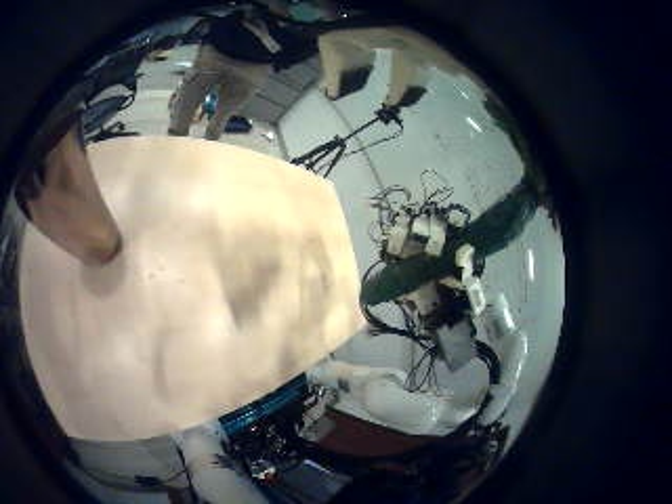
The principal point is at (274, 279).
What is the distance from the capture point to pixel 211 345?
0.958 ft

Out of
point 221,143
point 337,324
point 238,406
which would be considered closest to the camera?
point 238,406

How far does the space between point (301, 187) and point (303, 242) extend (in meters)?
0.24

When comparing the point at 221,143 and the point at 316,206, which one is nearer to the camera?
the point at 221,143

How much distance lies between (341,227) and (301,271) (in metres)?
0.39

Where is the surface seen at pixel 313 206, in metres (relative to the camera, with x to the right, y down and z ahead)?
(0.151, -0.286, 0.574)

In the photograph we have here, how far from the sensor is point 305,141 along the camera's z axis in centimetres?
133.8

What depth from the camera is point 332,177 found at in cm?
104.2

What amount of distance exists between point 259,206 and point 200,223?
6.92 inches

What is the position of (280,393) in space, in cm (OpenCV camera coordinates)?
(1.6, 36.0, 42.9)

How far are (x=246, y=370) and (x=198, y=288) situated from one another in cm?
21.2

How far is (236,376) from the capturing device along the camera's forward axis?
0.31 m

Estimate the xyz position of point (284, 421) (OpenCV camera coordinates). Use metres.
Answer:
(0.030, 0.467, 0.407)

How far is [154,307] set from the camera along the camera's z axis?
0.789ft

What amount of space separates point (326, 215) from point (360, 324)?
520 millimetres

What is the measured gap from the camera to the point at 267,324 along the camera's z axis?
0.38 meters

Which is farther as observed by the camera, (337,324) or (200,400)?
(337,324)

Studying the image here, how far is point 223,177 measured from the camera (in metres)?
0.36

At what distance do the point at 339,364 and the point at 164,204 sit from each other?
0.64 m

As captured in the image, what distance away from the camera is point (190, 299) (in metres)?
0.28

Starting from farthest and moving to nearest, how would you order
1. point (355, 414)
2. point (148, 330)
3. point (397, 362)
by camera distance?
point (355, 414) → point (397, 362) → point (148, 330)

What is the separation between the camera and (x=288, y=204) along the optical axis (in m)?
0.49

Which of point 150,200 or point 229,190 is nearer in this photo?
point 150,200
